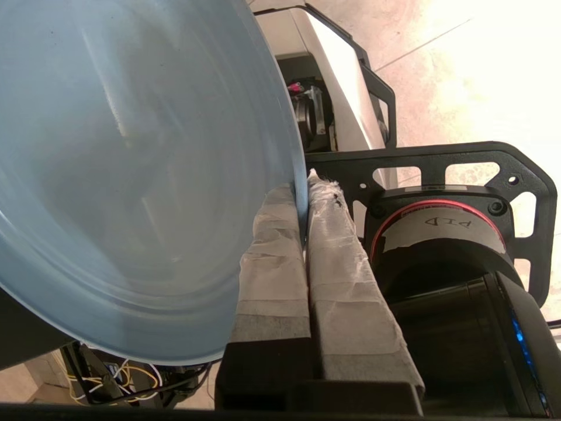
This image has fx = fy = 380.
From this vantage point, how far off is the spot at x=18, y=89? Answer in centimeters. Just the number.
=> 17.4
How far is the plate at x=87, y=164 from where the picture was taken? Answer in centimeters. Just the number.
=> 19.5
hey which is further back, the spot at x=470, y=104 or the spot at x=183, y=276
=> spot at x=470, y=104
